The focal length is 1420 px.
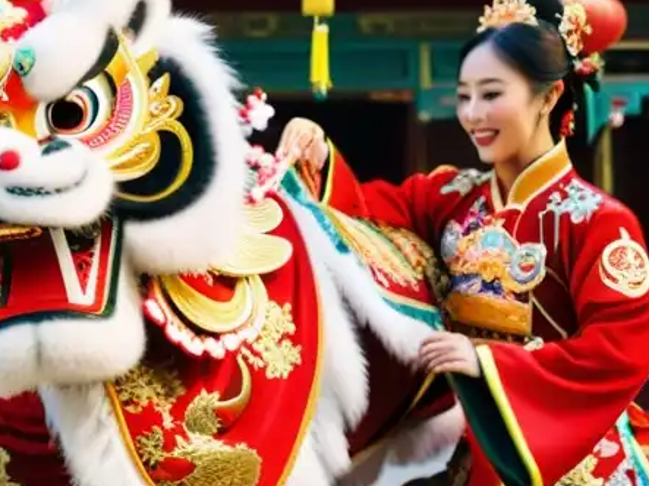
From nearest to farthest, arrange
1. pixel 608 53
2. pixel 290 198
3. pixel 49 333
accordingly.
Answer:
pixel 49 333
pixel 290 198
pixel 608 53

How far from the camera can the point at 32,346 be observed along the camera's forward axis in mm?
2481

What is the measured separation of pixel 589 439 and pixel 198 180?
3.02ft

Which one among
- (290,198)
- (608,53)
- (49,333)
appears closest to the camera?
(49,333)

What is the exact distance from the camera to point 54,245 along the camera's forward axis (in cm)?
254

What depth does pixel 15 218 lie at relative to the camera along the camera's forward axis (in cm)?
244

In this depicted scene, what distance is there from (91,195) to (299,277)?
0.52 m

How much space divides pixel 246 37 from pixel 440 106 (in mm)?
1420

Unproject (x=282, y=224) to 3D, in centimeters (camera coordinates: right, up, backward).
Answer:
(-9, 4, -291)

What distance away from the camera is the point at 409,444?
3077 millimetres

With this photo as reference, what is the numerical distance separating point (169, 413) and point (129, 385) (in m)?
0.09

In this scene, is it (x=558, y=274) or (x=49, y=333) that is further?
(x=558, y=274)

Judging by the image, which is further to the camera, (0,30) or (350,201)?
(350,201)

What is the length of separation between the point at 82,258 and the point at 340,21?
24.8 feet

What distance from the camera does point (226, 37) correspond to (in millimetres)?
9952

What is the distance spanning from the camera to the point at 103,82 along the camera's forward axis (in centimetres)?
258

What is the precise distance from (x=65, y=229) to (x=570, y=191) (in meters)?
1.11

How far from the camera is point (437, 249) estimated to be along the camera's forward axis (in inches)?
128

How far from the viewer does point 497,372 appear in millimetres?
2759

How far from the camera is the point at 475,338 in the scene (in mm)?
3045

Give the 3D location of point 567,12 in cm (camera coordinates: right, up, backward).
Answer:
(53, 51, -321)

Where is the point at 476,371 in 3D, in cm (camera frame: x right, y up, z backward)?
(29, -25, -275)

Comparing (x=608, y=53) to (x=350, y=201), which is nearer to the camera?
(x=350, y=201)
